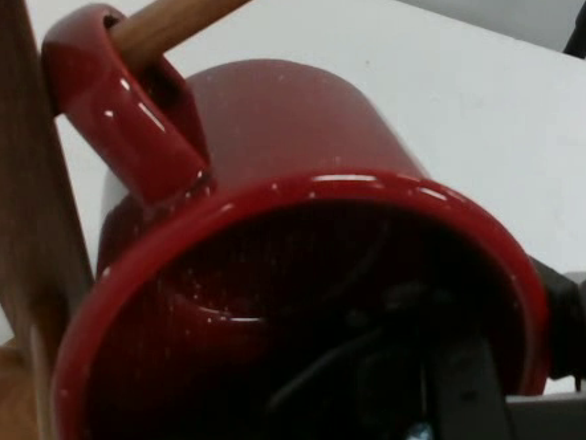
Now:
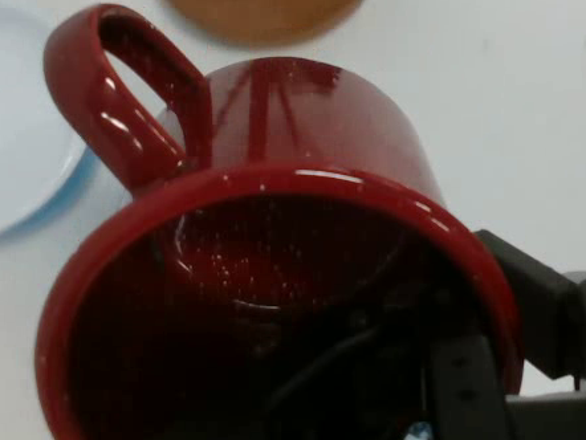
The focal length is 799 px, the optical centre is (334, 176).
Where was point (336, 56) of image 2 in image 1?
out of view
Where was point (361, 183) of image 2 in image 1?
moved
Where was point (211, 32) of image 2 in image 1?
out of view
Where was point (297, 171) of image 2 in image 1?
moved
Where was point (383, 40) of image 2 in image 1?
out of view
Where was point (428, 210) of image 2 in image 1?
moved
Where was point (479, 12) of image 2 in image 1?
out of view
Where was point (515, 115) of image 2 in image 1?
out of view
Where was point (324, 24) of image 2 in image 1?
out of view
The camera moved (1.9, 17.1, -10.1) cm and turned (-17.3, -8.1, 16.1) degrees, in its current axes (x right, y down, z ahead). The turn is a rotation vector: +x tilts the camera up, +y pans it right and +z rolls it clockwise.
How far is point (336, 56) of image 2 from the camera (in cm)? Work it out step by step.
In image 1: out of view, so can't triangulate
Depth by eye ~ 48.1 cm
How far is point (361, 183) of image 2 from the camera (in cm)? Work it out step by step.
In image 1: it moved, so can't triangulate
Depth by eye ~ 13.8 cm
